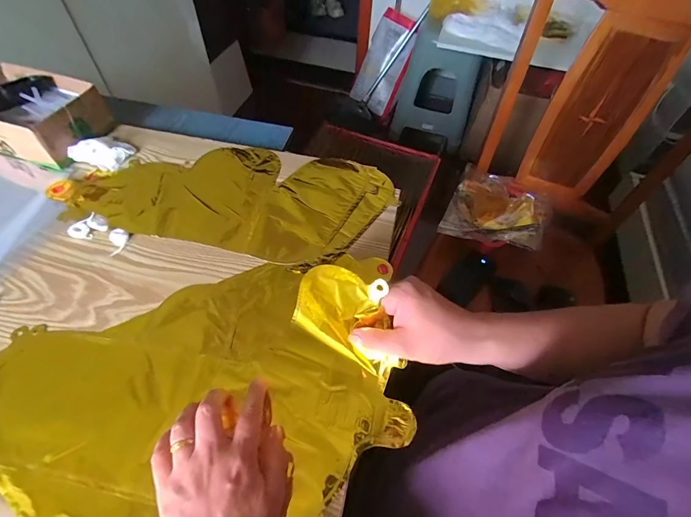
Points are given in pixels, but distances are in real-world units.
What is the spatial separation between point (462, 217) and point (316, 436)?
67.8cm

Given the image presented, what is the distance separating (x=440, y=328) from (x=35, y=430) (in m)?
0.378

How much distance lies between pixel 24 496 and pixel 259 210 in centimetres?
35.9

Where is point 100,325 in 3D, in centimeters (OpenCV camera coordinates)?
(-26.8, 7.3, 37.7)

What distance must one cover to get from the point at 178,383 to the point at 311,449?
0.147 metres

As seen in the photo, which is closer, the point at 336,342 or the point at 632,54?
the point at 336,342

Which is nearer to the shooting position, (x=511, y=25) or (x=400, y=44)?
(x=511, y=25)

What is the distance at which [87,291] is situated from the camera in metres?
0.401

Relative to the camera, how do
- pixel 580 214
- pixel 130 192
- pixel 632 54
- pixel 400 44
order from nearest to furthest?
pixel 130 192, pixel 632 54, pixel 580 214, pixel 400 44

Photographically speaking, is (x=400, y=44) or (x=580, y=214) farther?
(x=400, y=44)

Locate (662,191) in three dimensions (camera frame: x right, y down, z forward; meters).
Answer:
(1.075, -0.227, 1.170)

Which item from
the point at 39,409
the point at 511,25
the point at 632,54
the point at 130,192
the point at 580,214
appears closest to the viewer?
the point at 39,409

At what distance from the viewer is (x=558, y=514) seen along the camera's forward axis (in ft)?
0.604

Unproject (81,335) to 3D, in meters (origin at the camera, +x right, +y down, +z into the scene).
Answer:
(-0.282, 0.083, 0.368)

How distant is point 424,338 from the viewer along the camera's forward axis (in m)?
0.301

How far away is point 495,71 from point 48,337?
1949mm

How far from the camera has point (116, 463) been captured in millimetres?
301

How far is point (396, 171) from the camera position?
48.06 inches

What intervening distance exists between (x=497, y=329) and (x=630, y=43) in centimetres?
81.0

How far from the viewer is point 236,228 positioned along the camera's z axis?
0.465 metres

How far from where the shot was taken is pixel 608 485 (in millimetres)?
175

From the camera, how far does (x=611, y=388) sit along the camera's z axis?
0.672 ft

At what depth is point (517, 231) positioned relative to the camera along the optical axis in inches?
31.86
